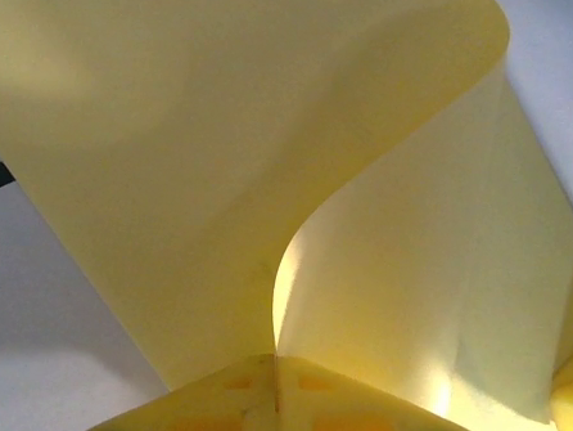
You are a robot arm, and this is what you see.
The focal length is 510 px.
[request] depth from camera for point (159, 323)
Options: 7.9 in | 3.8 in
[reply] 3.8 in
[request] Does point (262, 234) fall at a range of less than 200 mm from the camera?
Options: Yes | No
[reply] Yes
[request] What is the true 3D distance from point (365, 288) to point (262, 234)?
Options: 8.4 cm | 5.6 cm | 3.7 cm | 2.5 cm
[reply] 2.5 cm
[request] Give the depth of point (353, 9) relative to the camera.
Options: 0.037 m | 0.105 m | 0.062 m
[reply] 0.105 m
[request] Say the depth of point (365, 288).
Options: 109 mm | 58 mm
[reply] 109 mm
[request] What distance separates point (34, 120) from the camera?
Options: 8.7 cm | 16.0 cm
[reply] 8.7 cm
